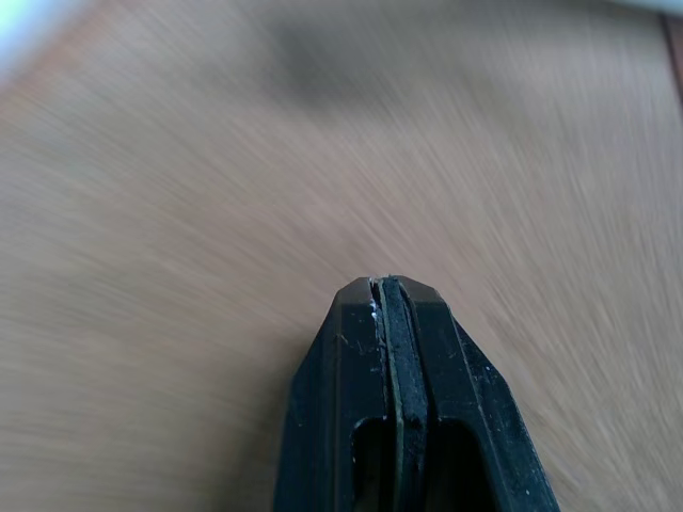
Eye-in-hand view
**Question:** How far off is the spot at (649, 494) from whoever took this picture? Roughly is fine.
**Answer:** Around 10 cm

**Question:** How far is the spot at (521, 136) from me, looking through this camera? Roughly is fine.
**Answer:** Around 16 cm

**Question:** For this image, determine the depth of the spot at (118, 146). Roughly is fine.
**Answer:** Around 14 cm

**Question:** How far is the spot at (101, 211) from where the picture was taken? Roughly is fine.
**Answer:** Around 13 cm

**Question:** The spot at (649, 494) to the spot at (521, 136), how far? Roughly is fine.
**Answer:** Around 12 cm

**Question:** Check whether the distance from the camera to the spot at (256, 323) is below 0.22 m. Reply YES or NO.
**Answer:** YES

